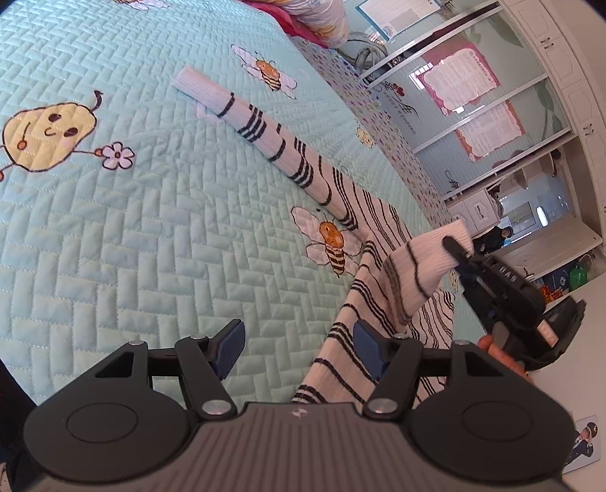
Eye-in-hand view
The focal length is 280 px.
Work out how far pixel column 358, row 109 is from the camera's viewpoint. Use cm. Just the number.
93.9
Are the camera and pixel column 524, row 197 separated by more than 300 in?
Nope.
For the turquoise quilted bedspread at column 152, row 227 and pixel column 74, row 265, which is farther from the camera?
turquoise quilted bedspread at column 152, row 227
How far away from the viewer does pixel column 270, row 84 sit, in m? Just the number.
0.464
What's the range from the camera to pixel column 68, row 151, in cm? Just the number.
15.4
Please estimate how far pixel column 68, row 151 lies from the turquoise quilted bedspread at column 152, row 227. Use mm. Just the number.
100
